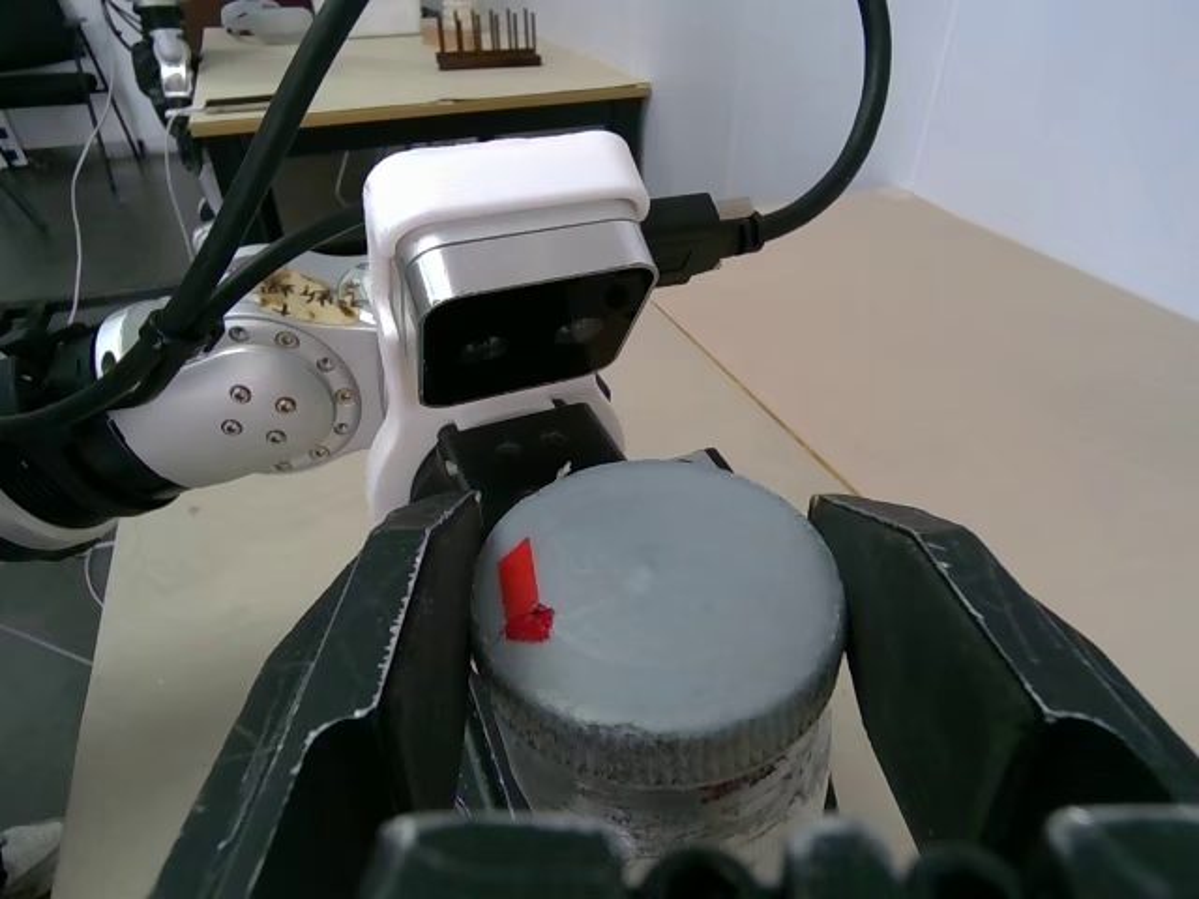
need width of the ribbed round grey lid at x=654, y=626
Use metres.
0.042
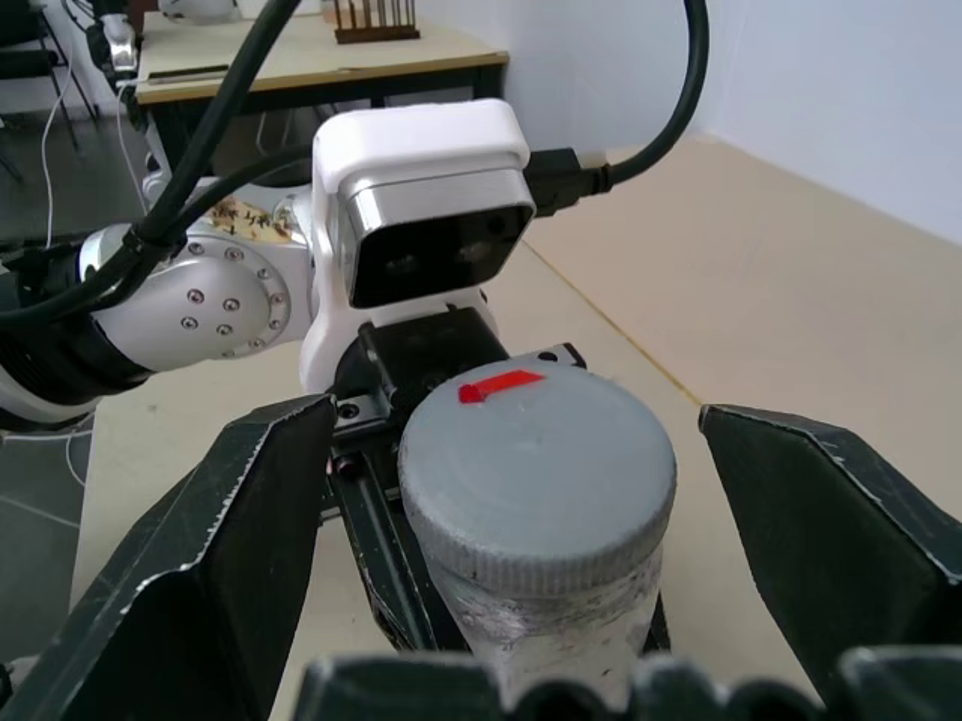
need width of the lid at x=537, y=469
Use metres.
0.046
